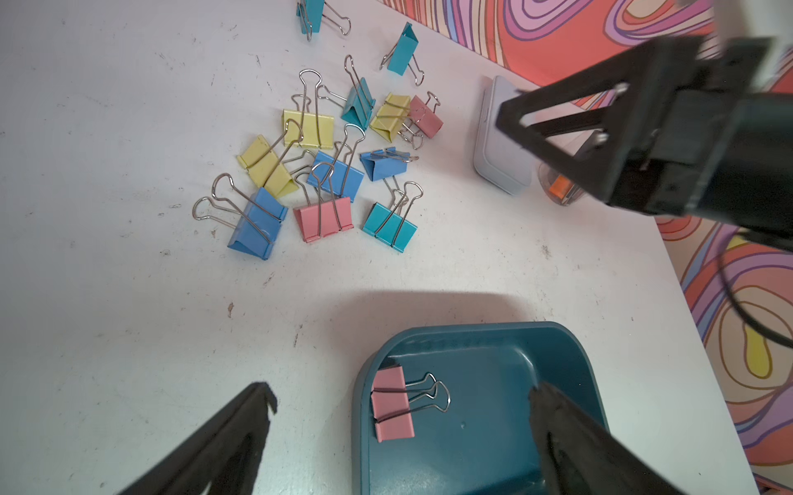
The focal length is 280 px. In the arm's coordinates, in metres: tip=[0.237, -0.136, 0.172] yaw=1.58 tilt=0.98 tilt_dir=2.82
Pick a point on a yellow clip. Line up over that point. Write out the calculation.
Yellow clip: pixel (386, 122)
Spot straight below the gripper: (313, 388)
Error right in the picture: about 0.050 m
Error up in the picture: about 0.273 m
Picture right, in the arm's axes = (cos(yaw), sin(yaw)) = (cos(1.58), sin(1.58)) = (-0.009, 1.000)
Picture up, in the arm's axes = (-sin(yaw), cos(yaw)) = (-1.000, -0.009)
Move = error right * picture right + error up * picture up = 0.050 * (-0.009, 1.000) + 0.273 * (-1.000, -0.009) = (-0.273, 0.048) m
Target = tip + move = (0.237, -0.136) + (-0.273, 0.048) = (-0.036, -0.088) m
Length of the move = sqrt((-0.273)^2 + 0.048^2) = 0.277 m
Lined up already (within 0.02 m)? 0.277 >= 0.02, so no
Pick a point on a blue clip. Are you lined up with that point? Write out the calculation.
Blue clip: pixel (246, 241)
Spot straight below the gripper: (313, 388)
Error right in the picture: about -0.069 m
Error up in the picture: about 0.103 m
Picture right, in the arm's axes = (cos(yaw), sin(yaw)) = (cos(1.58), sin(1.58)) = (-0.009, 1.000)
Picture up, in the arm's axes = (-sin(yaw), cos(yaw)) = (-1.000, -0.009)
Move = error right * picture right + error up * picture up = -0.069 * (-0.009, 1.000) + 0.103 * (-1.000, -0.009) = (-0.102, -0.070) m
Target = tip + move = (0.237, -0.136) + (-0.102, -0.070) = (0.135, -0.206) m
Length of the move = sqrt((-0.102)^2 + (-0.070)^2) = 0.124 m
Lined up (within 0.02 m)? 0.124 >= 0.02, so no
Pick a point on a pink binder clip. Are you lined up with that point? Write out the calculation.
Pink binder clip: pixel (392, 409)
Spot straight below the gripper: (313, 388)
Error right in the picture: about 0.060 m
Error up in the picture: about -0.015 m
Picture right, in the arm's axes = (cos(yaw), sin(yaw)) = (cos(1.58), sin(1.58)) = (-0.009, 1.000)
Picture up, in the arm's axes = (-sin(yaw), cos(yaw)) = (-1.000, -0.009)
Move = error right * picture right + error up * picture up = 0.060 * (-0.009, 1.000) + (-0.015) * (-1.000, -0.009) = (0.014, 0.060) m
Target = tip + move = (0.237, -0.136) + (0.014, 0.060) = (0.251, -0.076) m
Length of the move = sqrt(0.014^2 + 0.060^2) = 0.062 m
Lined up (within 0.02 m)? 0.062 >= 0.02, so no
